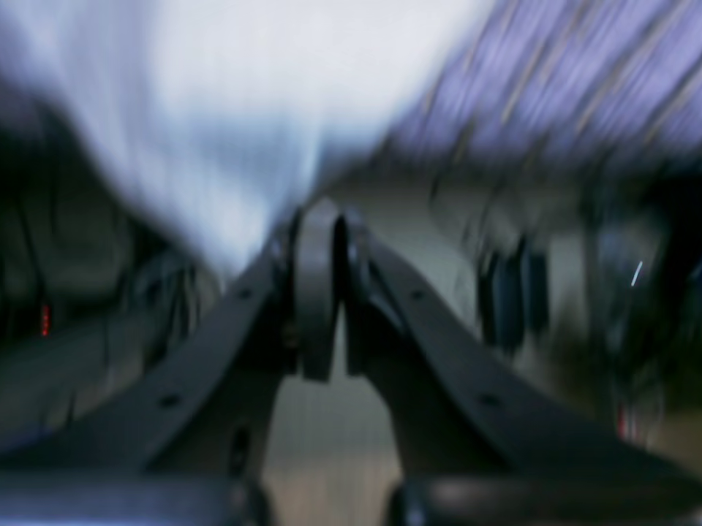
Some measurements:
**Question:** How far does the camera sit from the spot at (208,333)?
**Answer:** About 71 mm.

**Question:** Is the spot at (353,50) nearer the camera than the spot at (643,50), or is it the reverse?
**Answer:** The spot at (353,50).

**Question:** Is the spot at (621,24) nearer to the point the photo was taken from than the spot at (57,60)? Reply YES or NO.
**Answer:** NO.

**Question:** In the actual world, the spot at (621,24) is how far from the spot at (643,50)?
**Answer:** About 15 mm.

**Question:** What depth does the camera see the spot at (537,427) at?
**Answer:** About 54 mm.

